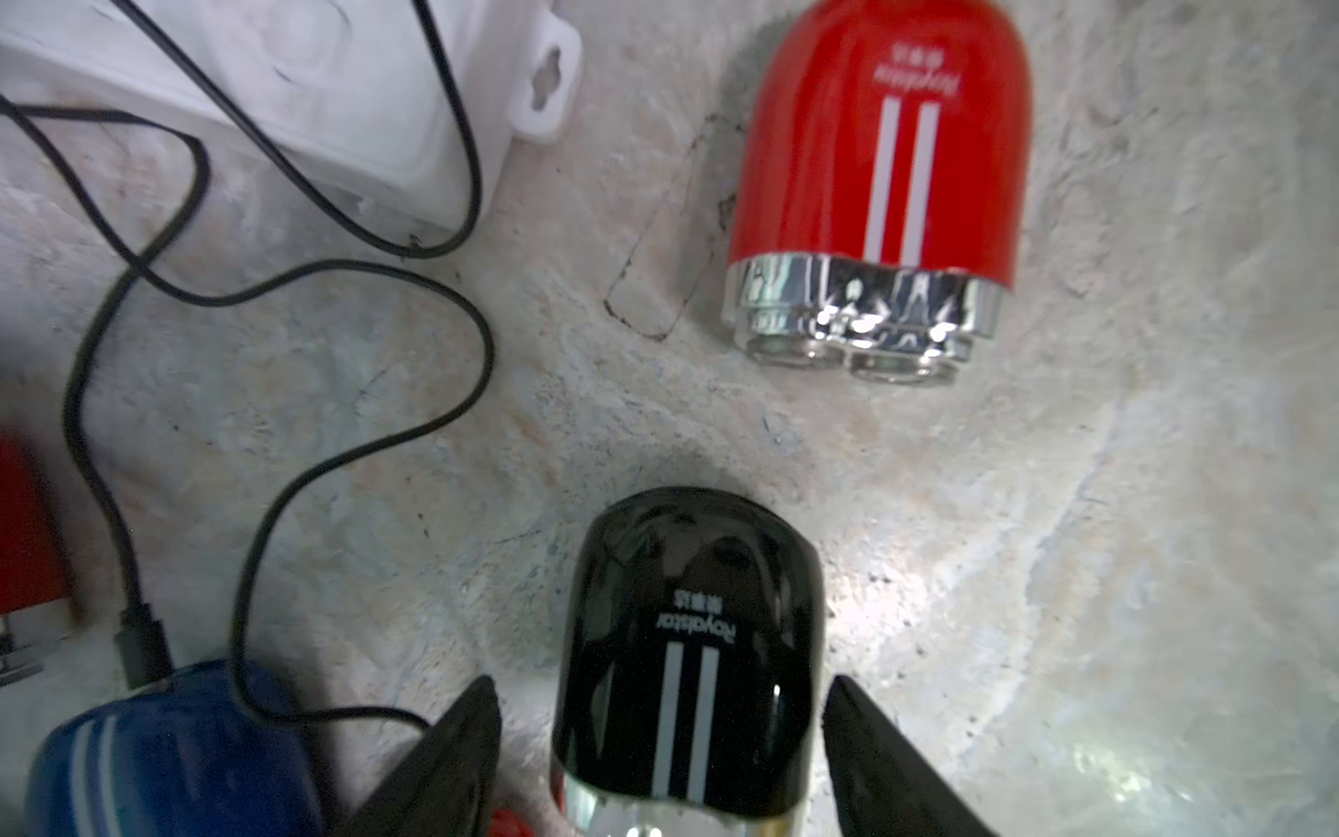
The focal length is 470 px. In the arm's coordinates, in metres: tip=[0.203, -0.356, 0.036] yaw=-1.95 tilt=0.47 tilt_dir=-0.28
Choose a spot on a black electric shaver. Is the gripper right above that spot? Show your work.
Black electric shaver: pixel (689, 637)
Where the gripper would land: (661, 690)
Offset right in the image ~ 0.006 m
Offset up in the image ~ 0.015 m
Image right, in the arm's axes = (cos(yaw), sin(yaw)) = (cos(-1.95), sin(-1.95)) = (-0.370, -0.929)
Image up, in the arm's axes = (-sin(yaw), cos(yaw)) = (0.929, -0.370)
Move = offset right * image right + offset up * image up = 0.006 * (-0.370, -0.929) + 0.015 * (0.929, -0.370) = (0.012, -0.011) m
New position = tip + move = (0.203, -0.356) + (0.012, -0.011) = (0.215, -0.367) m
Length of the move = sqrt(0.012**2 + (-0.011)**2) = 0.016 m
Lined up (within 0.02 m)? 0.016 < 0.02, so yes
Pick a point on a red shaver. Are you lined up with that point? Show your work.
Red shaver: pixel (877, 166)
Where the gripper would land: (661, 690)
Offset right in the image ~ 0.042 m
Offset up in the image ~ 0.095 m
Image right, in the arm's axes = (cos(yaw), sin(yaw)) = (cos(-1.95), sin(-1.95)) = (-0.370, -0.929)
Image up, in the arm's axes = (-sin(yaw), cos(yaw)) = (0.929, -0.370)
Move = offset right * image right + offset up * image up = 0.042 * (-0.370, -0.929) + 0.095 * (0.929, -0.370) = (0.073, -0.074) m
New position = tip + move = (0.203, -0.356) + (0.073, -0.074) = (0.276, -0.430) m
Length of the move = sqrt(0.073**2 + (-0.074)**2) = 0.104 m
Lined up (within 0.02 m)? 0.104 >= 0.02, so no
